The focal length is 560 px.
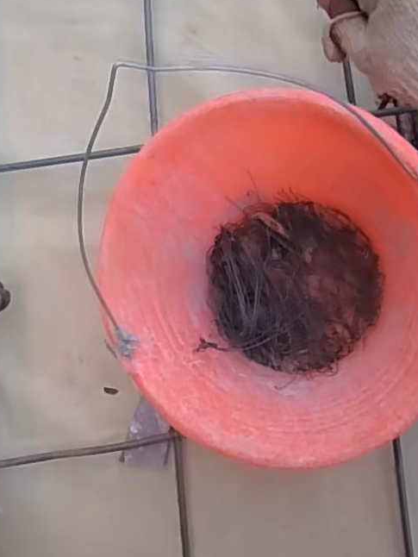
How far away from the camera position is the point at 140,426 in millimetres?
515

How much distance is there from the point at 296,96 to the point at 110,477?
374 mm

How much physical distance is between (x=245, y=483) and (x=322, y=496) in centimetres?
7.3

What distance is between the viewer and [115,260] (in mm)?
403

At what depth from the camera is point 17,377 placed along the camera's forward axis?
0.539 meters

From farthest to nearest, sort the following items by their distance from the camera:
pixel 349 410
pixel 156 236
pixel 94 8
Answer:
1. pixel 94 8
2. pixel 156 236
3. pixel 349 410

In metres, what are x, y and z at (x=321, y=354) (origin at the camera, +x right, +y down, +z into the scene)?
(0.101, 0.068, 0.496)

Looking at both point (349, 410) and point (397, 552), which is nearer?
point (349, 410)

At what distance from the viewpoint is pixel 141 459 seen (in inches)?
20.21

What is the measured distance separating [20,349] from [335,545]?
0.343 m

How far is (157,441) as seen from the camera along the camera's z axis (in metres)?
0.515

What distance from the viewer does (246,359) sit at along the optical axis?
0.512m

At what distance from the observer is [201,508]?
20.19 inches

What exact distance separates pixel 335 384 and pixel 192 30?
14.28 inches

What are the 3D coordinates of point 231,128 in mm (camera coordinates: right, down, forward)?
(17, -109, 408)

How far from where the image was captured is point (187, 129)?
1.294ft

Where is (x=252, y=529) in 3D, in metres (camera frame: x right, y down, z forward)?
(0.041, 0.230, 0.513)

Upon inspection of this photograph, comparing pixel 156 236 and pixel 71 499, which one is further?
pixel 71 499

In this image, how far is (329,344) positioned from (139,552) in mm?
254

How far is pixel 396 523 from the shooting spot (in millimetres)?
495

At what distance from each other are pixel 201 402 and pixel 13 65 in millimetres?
383

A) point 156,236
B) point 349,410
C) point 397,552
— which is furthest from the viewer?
point 397,552

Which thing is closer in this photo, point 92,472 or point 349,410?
point 349,410
